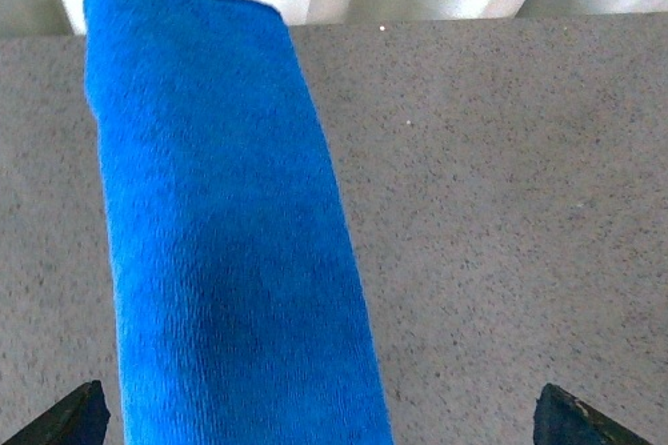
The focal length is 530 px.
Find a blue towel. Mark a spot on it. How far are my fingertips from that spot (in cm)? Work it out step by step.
Where the fingertips would meet: pixel (314, 405), depth ≈ 10.2 cm
Blue towel: pixel (230, 300), depth ≈ 19.7 cm
Forward = object depth - fingertip depth = 19.7 - 10.2 = 9.5 cm
Right of the fingertips ≈ -2.3 cm
Down from the fingertips ≈ -1.9 cm
Straight-line distance = sqrt(forward^2 + right^2 + down^2) = sqrt(9.5^2 + (-2.3)^2 + (-1.9)^2) = 10.0 cm
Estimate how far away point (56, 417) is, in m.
0.087
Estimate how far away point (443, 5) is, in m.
0.452
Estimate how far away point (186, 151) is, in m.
0.210
